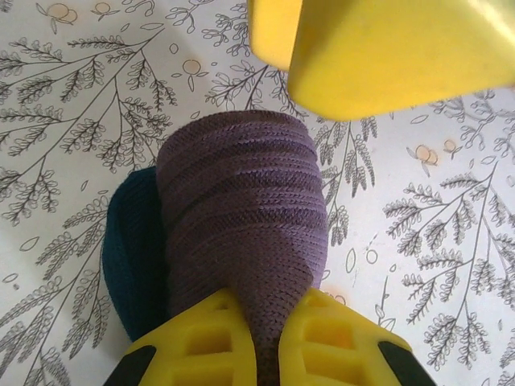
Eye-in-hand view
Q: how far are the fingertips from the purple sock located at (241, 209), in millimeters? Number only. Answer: 32
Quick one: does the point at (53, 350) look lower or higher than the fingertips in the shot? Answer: lower
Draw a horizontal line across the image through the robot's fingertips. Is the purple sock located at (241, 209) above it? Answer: yes
